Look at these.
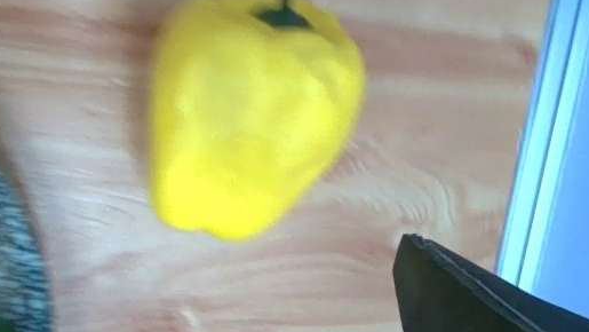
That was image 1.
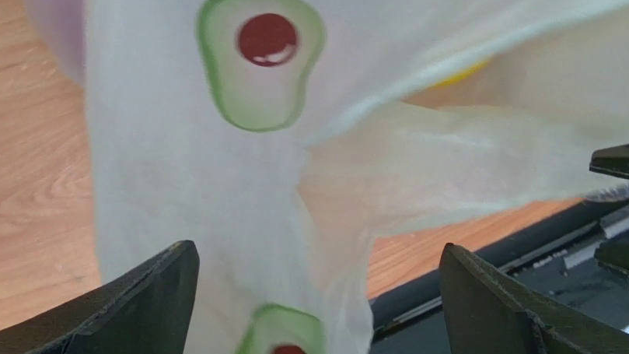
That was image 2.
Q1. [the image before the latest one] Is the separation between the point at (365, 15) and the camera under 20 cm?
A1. No.

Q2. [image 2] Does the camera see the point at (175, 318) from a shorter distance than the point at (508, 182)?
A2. Yes.

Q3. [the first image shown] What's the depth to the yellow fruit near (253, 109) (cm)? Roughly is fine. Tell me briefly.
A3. Somewhere near 24 cm.

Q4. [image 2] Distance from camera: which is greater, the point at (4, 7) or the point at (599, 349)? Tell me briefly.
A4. The point at (4, 7), I'd say.

